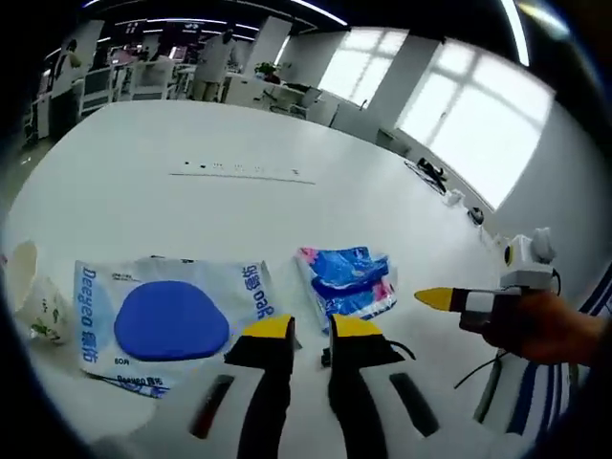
In the actual world, the table near (239, 143) is how far from the blue-and-pink pack near (348, 280) (inches)? Just the number.
=> 15.7
i need the depth for the blue-and-pink pack near (348, 280)
(Unit: inches) Just the number.
=> 9.3
Is the table near (239, 143) nearer to the camera than point (217, 307), or the other way round?
=> point (217, 307)
